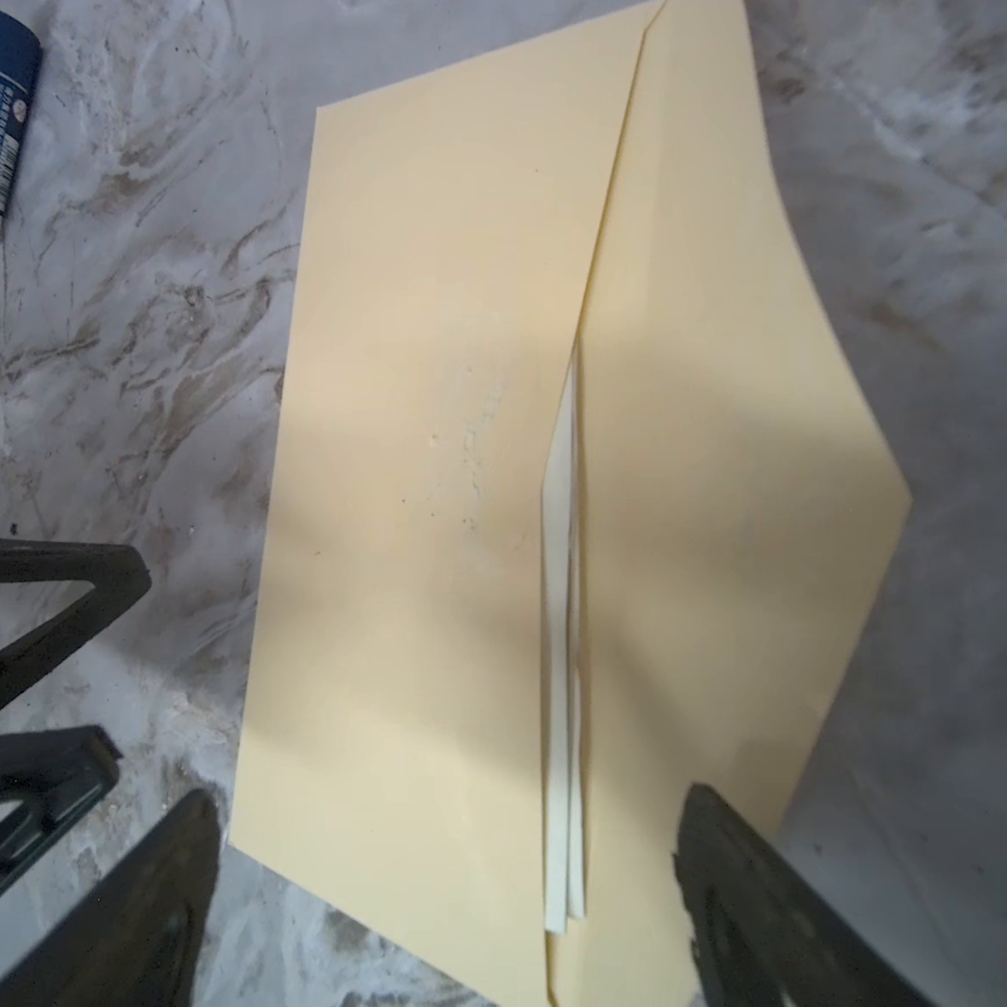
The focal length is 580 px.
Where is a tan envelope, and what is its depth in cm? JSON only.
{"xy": [539, 190], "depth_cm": 14.6}
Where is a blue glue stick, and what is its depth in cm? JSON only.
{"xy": [3, 51], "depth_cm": 27.1}
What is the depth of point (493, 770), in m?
0.138
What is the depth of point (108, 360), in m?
0.236
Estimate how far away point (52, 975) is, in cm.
6.0
